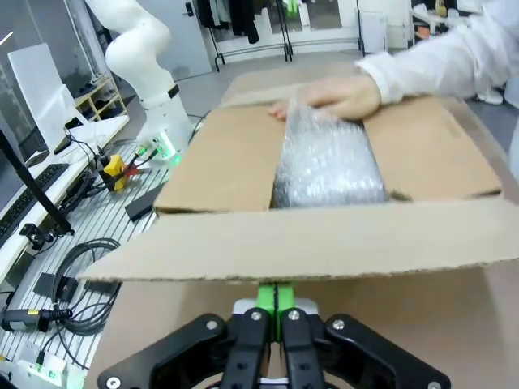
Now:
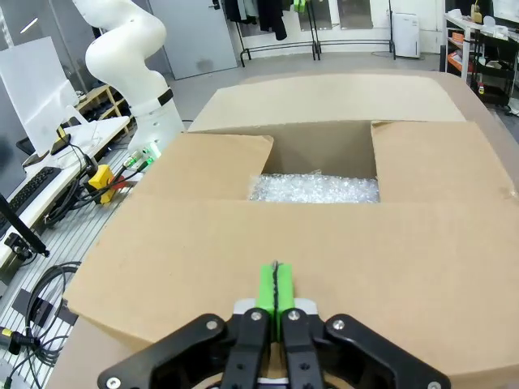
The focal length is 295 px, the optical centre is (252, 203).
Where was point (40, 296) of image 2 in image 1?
[65, 274]
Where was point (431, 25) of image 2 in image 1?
[397, 21]
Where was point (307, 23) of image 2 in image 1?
[278, 25]
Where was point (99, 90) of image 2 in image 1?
[82, 99]
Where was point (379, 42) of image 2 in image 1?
[348, 40]
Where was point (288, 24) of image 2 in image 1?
[260, 28]
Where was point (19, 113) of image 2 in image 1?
[31, 111]
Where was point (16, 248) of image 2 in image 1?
[33, 236]
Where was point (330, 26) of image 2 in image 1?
[300, 27]
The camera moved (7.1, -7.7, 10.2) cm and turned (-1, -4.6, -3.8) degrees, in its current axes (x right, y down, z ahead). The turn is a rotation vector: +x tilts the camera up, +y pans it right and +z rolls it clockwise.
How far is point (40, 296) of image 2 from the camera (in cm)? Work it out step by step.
Same point in image 1: (65, 274)
Lens distortion: too large to triangulate
Depth ~ 52.0 cm
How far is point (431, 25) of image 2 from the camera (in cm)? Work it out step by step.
Same point in image 1: (397, 21)
Lens distortion: too large to triangulate
Depth ~ 259.9 cm
